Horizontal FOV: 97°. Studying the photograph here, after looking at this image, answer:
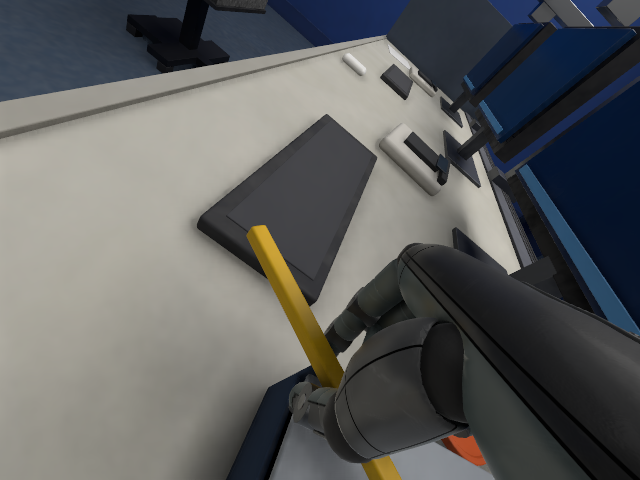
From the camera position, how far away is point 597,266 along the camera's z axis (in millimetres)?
393

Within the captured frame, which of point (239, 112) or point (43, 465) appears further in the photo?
point (239, 112)

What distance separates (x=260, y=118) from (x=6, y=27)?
1599mm

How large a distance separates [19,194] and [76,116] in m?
0.110

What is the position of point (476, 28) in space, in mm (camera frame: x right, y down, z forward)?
(1114, -1505, 2007)

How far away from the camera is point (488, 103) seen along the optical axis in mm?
1198

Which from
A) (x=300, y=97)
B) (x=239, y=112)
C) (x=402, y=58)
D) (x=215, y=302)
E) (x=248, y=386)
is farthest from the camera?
(x=402, y=58)

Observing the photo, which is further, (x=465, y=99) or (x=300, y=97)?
(x=465, y=99)

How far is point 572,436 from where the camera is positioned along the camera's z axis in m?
0.047

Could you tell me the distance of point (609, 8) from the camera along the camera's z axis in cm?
88.7

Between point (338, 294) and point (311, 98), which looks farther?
point (311, 98)

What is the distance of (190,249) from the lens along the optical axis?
10.91 inches

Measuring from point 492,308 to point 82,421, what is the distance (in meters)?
0.234

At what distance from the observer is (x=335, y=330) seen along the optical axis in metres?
0.189

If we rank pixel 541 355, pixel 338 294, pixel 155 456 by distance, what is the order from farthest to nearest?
pixel 338 294
pixel 155 456
pixel 541 355

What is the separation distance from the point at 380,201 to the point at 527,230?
4.788 m

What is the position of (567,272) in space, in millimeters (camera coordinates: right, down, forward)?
(391, 51, 446)

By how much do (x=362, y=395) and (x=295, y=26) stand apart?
4.576 m

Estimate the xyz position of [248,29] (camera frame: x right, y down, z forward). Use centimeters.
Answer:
(-70.0, -206.1, 276.1)

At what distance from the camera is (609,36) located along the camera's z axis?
2.452ft

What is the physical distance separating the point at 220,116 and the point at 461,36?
2.394m

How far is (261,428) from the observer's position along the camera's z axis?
0.199 m

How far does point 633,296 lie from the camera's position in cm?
33.6
